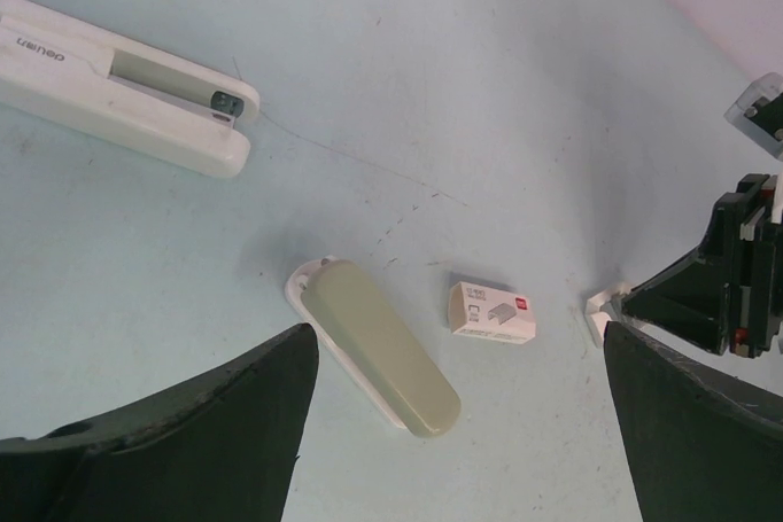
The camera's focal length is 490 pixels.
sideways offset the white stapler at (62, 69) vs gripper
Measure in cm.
left: 16.5 cm
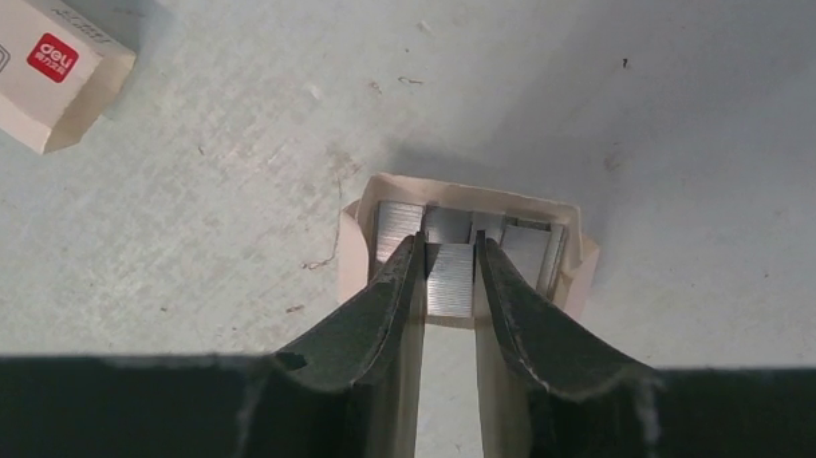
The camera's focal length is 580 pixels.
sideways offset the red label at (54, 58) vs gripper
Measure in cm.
left: 8.7 cm
